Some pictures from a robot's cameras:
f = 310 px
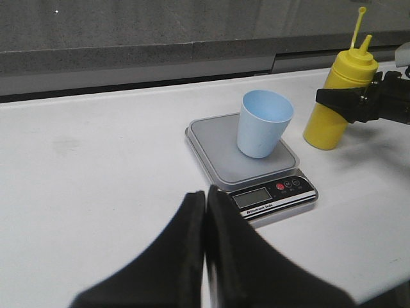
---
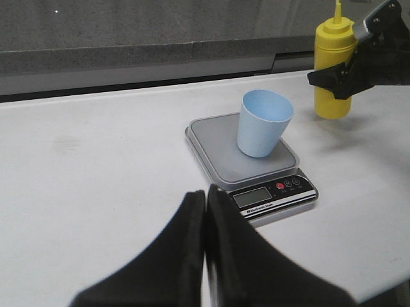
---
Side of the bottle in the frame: right.
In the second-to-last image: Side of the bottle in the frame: right.
